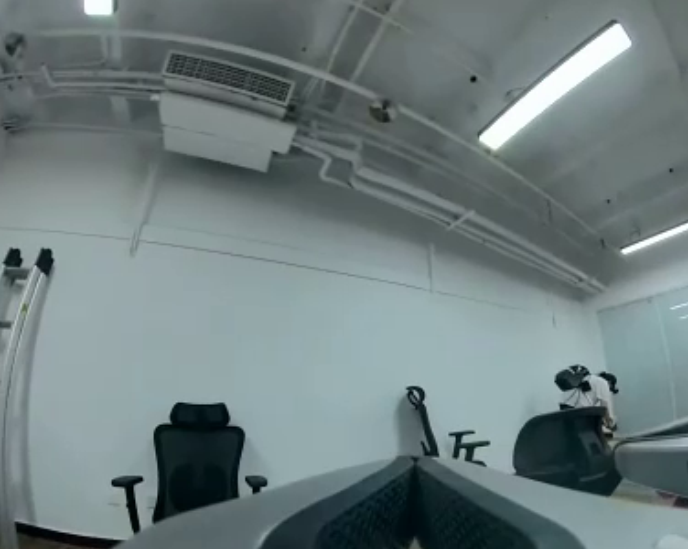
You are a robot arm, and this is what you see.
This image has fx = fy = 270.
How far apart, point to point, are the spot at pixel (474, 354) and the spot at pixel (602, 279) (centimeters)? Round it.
About 1138 cm apart.

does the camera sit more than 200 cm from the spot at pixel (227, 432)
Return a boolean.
true

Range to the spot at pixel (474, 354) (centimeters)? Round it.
Looks like 830 cm.

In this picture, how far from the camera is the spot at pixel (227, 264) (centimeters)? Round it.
700 cm, roughly.

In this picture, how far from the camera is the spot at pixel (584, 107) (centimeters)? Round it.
The depth is 645 cm.

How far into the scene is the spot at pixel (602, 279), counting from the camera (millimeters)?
11783 mm or so.

